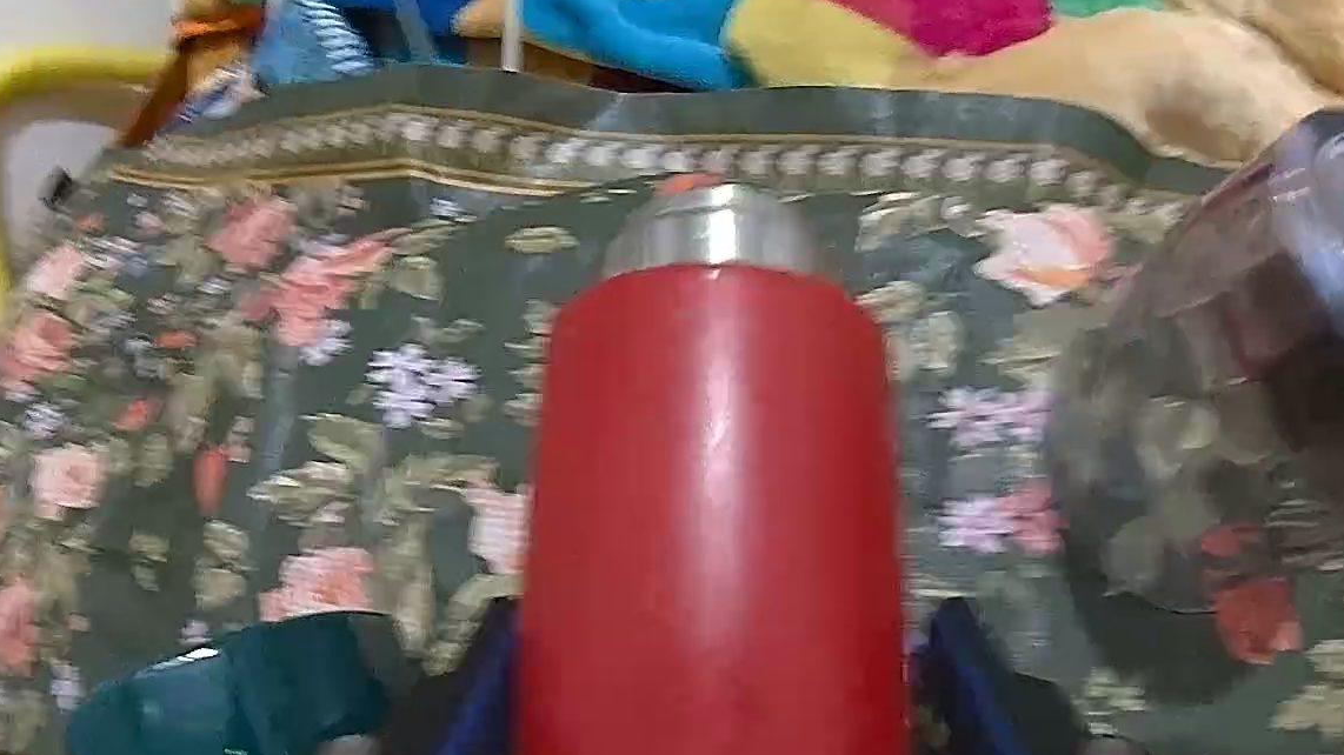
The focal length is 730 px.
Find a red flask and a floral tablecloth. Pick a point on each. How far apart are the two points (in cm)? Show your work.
Red flask: pixel (714, 612), depth ≈ 8.6 cm
Floral tablecloth: pixel (285, 400), depth ≈ 17.0 cm
Offset across the image ≈ 12.3 cm
Depth offset = 17.0 - 8.6 = 8.4 cm
Straight-line distance = √(offset across the image² + depth offset²) = √(12.3² + 8.4²) = 14.9 cm
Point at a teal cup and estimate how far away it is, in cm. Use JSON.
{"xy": [226, 712], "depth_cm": 7.7}
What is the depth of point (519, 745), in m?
0.091
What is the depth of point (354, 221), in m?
0.312
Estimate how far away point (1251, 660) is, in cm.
12.2
